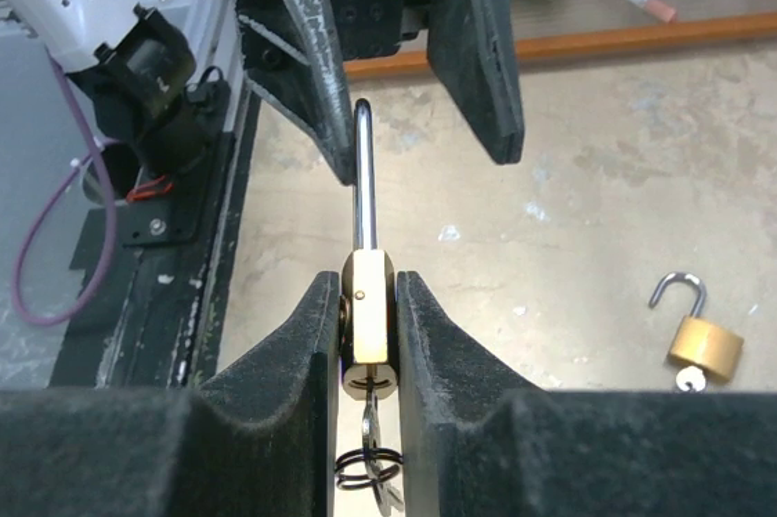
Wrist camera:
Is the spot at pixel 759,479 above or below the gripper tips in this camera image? Below.
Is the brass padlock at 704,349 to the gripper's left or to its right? Right.
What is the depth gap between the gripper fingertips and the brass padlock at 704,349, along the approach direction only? About 8.9 centimetres.
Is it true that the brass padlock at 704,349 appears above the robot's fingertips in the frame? No.
